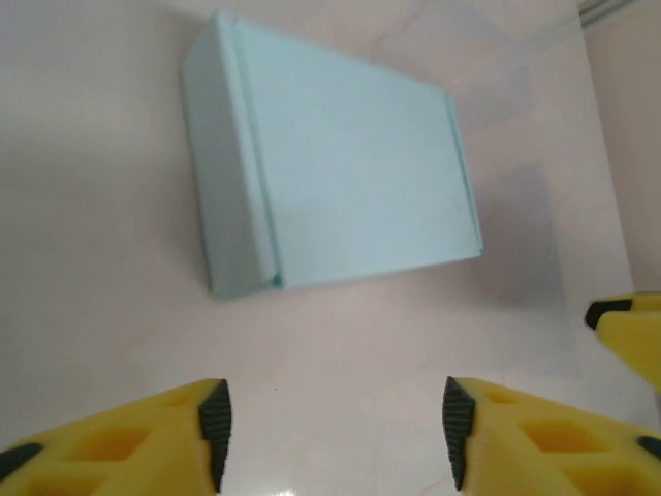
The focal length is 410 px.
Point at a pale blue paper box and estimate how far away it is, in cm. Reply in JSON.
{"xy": [328, 159], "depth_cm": 16.7}
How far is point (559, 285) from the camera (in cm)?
41.0
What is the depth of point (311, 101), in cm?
16.7
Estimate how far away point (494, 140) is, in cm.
37.4
